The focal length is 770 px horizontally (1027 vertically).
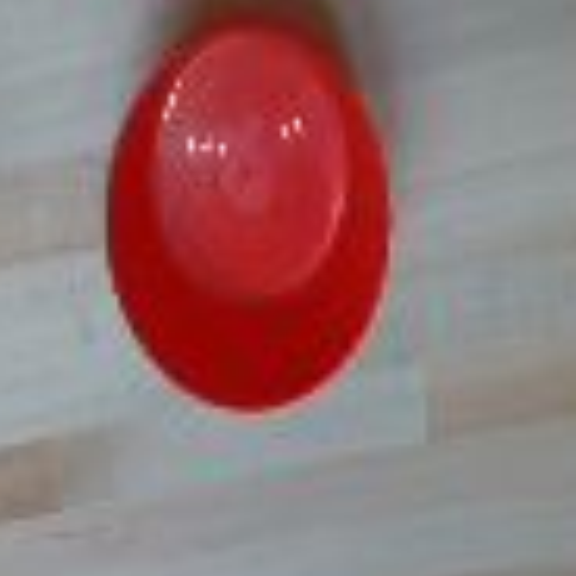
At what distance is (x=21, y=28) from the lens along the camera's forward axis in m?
0.332

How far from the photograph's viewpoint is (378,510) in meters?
0.411

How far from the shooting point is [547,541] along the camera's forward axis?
0.420 metres

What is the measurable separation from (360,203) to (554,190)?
88 mm

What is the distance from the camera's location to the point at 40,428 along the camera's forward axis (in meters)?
0.393

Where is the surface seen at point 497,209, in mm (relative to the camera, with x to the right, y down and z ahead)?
(96, -27, 357)

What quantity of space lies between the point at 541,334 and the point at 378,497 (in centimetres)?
10.4

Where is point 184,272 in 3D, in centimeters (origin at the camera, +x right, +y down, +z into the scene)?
(-4.9, -0.6, 36.3)

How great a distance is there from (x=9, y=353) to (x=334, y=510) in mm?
177

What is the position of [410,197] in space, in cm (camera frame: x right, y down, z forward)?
(5.6, -3.1, 35.5)

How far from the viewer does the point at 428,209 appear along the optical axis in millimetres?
357

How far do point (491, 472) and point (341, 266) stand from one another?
0.122 metres

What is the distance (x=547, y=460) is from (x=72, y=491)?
0.247 meters

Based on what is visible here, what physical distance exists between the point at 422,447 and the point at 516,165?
118 mm

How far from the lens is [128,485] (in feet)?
1.325

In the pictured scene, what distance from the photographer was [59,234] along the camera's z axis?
36.1 cm

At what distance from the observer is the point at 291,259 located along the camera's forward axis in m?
0.364

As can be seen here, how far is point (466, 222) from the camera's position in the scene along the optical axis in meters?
0.359
